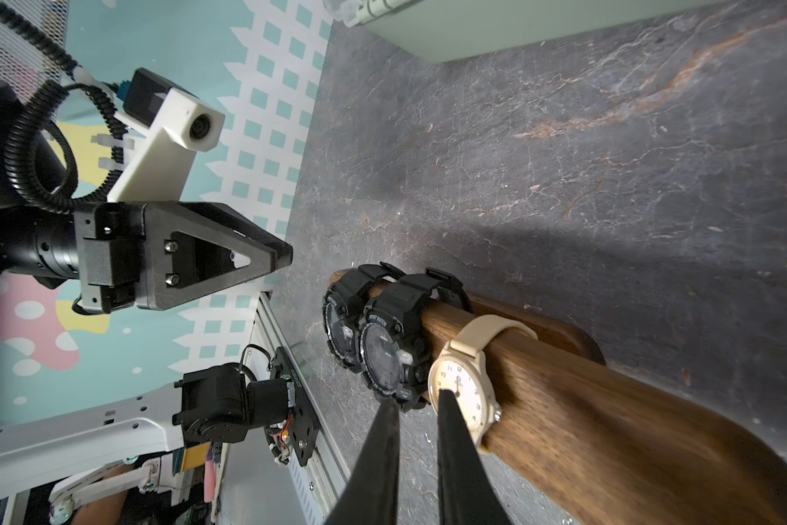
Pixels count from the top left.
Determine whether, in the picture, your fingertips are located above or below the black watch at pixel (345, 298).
In the picture, the fingertips are below the black watch at pixel (345, 298).

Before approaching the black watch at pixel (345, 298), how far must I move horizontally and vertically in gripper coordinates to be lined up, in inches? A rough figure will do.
Go 2 in left and 1 in down.

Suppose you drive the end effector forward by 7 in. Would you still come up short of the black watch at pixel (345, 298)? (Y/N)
N

